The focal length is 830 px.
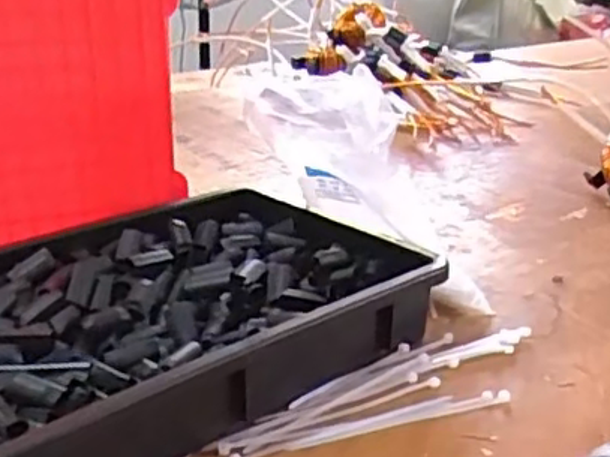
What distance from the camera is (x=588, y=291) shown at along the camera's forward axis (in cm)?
67.6

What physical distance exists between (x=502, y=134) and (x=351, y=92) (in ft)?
1.622

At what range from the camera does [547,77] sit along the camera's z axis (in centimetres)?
128.5

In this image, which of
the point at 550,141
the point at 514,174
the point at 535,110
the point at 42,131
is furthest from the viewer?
the point at 535,110

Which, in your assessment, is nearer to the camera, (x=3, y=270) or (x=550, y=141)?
(x=3, y=270)

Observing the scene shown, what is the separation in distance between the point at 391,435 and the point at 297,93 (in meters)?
0.311

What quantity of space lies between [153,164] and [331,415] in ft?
1.019

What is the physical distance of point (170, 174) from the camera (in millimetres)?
743

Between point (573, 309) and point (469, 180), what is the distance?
0.321m

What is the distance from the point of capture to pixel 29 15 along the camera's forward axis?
0.644m

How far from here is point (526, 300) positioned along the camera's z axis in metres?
0.666

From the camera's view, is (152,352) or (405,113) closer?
(152,352)

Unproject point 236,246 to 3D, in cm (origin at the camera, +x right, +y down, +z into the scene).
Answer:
(-5.4, 1.4, 67.5)

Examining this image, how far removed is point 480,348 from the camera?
1.920 feet

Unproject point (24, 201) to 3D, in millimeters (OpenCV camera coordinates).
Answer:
(-223, -22, 701)

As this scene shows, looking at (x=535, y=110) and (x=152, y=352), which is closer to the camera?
(x=152, y=352)

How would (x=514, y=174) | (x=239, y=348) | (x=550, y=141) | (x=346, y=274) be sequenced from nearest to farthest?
(x=239, y=348)
(x=346, y=274)
(x=514, y=174)
(x=550, y=141)

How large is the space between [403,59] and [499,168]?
0.289 meters

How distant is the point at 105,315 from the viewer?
56.7cm

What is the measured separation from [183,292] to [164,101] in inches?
7.64

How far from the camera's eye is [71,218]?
721 millimetres

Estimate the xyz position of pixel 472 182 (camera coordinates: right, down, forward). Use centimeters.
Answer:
(19.3, -5.3, 94.0)

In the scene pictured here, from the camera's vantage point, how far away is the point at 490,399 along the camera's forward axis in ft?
1.736
